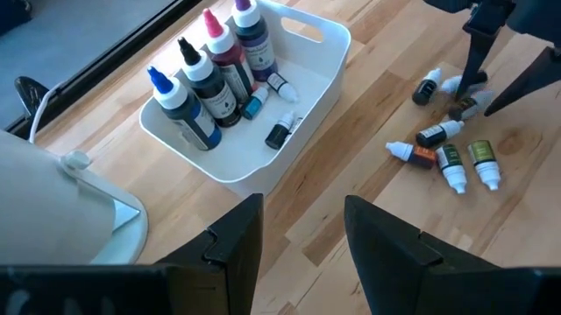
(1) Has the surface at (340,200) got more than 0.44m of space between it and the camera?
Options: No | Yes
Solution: No
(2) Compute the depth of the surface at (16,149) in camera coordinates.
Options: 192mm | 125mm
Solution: 192mm
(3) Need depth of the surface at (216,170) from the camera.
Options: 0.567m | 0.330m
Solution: 0.330m
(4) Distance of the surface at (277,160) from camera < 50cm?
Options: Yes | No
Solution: Yes
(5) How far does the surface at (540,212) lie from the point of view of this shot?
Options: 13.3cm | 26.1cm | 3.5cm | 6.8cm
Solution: 26.1cm
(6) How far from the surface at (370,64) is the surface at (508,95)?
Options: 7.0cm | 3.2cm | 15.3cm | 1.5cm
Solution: 15.3cm
